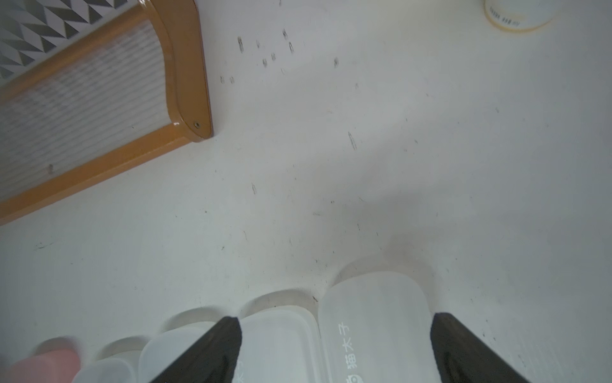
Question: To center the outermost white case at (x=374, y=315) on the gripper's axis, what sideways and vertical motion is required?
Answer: It's 3.5 cm right and 5.2 cm down.

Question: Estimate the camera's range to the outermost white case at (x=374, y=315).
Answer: Close to 15.5 cm.

